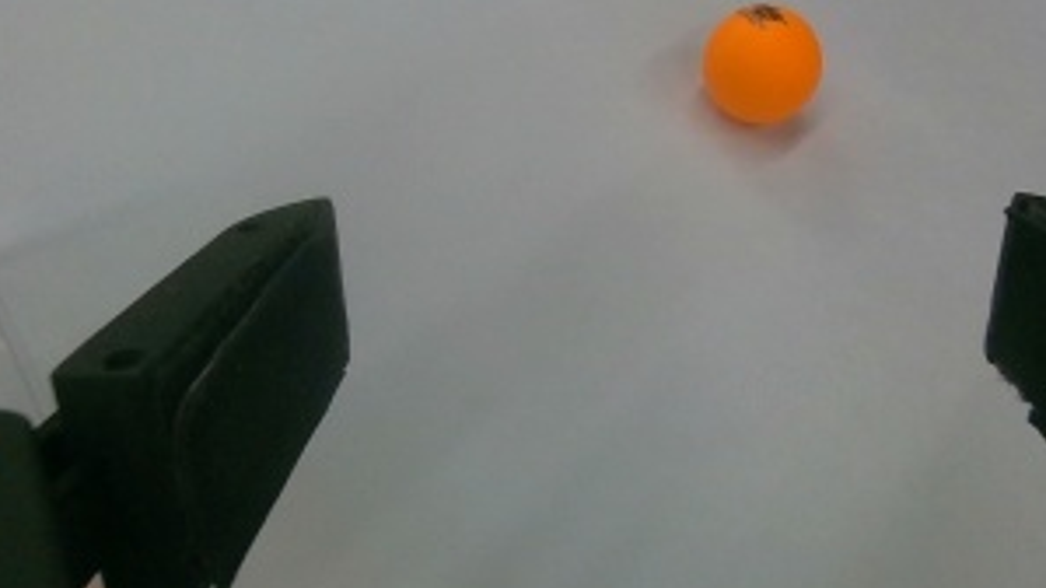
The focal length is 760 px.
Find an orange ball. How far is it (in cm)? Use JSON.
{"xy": [764, 54], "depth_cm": 24.3}
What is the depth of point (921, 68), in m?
0.301
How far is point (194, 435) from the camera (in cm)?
6.5
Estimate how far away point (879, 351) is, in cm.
22.2
